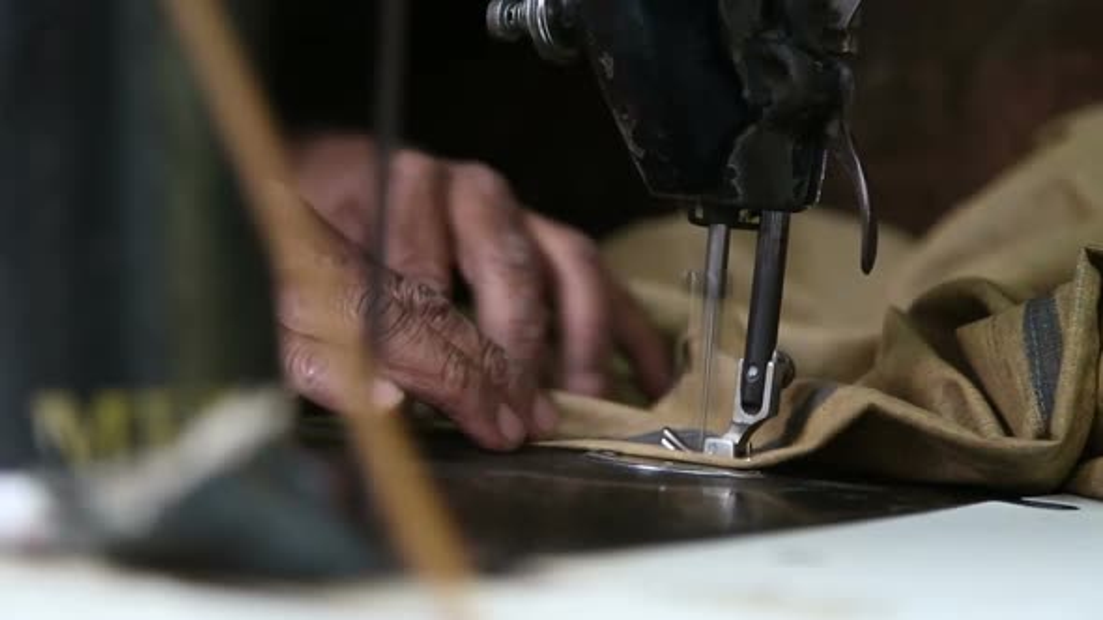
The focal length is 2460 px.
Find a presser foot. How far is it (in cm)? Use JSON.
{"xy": [746, 417], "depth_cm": 58.1}
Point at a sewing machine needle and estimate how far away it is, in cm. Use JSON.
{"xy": [713, 314], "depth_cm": 60.5}
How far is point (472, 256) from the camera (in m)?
0.698
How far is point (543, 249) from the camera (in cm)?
73.4
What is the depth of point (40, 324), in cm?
40.4
